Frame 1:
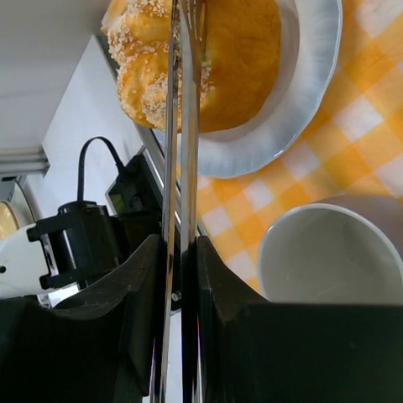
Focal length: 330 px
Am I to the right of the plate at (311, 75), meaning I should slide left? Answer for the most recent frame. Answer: No
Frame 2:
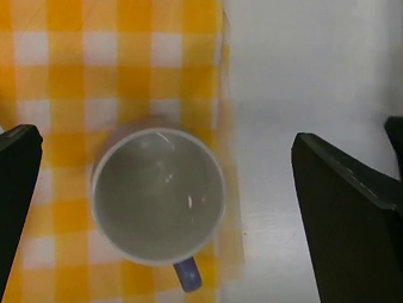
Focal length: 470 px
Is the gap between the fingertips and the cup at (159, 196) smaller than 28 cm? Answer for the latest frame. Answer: Yes
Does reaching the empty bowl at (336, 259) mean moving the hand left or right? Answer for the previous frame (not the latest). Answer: Right
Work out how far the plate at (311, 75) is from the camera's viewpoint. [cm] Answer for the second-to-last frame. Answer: 23.0 cm
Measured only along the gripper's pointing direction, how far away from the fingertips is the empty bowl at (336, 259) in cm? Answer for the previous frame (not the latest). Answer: 3.6 cm
